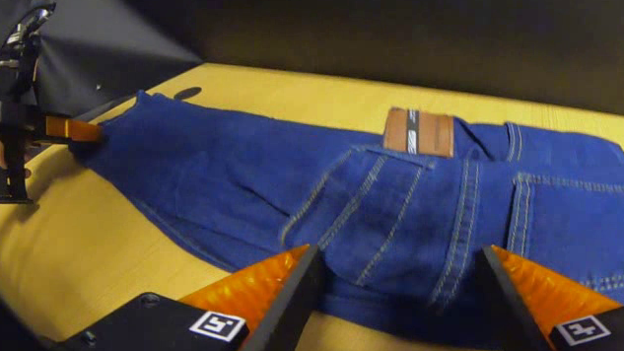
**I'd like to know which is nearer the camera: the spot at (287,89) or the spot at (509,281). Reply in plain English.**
In this photo, of the spot at (287,89) and the spot at (509,281), the one closer to the camera is the spot at (509,281).

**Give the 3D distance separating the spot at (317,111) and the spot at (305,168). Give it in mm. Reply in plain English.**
Measured point to point, the spot at (317,111) and the spot at (305,168) are 176 millimeters apart.

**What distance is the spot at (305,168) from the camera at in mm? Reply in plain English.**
Seen from the camera, the spot at (305,168) lies at a depth of 240 millimeters.

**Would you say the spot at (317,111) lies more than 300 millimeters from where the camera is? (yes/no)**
Yes.

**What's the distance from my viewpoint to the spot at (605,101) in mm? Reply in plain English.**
The spot at (605,101) sits 242 millimeters from the camera.

